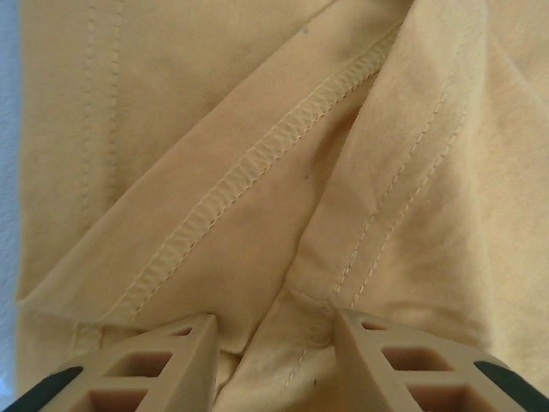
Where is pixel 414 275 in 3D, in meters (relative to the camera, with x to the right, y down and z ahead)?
(0.042, 0.021, 0.097)

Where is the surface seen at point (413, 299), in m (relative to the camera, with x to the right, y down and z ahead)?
(0.042, 0.028, 0.098)

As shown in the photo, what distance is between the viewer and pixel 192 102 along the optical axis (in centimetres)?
8.7

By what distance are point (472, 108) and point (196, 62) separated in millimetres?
77

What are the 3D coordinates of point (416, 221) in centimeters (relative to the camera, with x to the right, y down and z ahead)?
(4.0, 0.5, 9.3)

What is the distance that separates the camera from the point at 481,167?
0.103 meters

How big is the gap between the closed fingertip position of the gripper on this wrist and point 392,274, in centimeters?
3.7

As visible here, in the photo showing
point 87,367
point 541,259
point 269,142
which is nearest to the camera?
point 87,367

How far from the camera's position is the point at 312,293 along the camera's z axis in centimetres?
9.1

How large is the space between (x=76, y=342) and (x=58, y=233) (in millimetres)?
28

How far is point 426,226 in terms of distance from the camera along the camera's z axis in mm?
93

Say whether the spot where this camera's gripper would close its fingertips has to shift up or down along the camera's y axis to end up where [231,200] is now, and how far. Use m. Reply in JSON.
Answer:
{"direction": "up", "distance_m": 0.035}

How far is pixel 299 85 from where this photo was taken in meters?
0.089

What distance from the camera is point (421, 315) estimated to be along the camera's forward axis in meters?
0.098

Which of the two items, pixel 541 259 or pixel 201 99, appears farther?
pixel 541 259

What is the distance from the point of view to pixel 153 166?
0.279 feet

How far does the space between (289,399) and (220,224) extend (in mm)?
55

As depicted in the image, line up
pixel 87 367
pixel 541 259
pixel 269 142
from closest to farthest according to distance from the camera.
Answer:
pixel 87 367
pixel 269 142
pixel 541 259

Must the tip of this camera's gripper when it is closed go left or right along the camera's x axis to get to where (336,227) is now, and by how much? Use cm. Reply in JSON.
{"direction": "right", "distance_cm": 1.7}

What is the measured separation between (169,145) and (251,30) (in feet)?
0.122

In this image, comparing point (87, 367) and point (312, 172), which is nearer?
point (87, 367)

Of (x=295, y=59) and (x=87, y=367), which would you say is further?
(x=295, y=59)

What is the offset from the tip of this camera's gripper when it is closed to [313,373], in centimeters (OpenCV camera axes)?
(1.1, 1.4, 0.1)

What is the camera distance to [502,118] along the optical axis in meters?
0.104

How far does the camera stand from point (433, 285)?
9.6 centimetres

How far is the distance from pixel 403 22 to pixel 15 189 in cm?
10.6

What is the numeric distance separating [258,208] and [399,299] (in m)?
0.050
